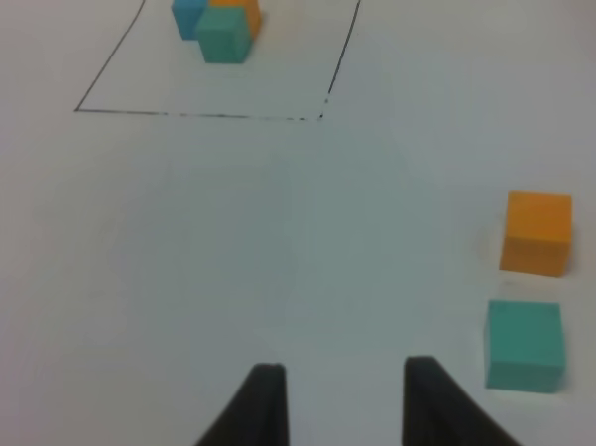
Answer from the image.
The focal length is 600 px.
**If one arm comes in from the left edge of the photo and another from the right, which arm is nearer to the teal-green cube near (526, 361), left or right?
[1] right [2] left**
[1]

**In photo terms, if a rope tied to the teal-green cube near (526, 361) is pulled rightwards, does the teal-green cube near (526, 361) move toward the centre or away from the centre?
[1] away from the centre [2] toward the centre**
[1]

